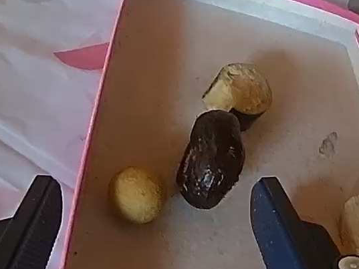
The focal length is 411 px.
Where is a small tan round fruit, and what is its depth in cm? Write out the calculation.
Position in the image: (136, 195)
Opposite edges: (135, 166), (137, 224)
Span in the image = √((137 − 135)² + (224 − 166)²) = 58 px
Physical span ≈ 2.5 cm
Depth = focal length × physical span ÷ span in the image = 411 × 2.5 ÷ 58 = 17.7 cm
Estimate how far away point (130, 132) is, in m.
0.211
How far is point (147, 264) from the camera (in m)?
0.167
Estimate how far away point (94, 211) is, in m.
0.178
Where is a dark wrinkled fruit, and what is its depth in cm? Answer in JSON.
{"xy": [212, 159], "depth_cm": 16.9}
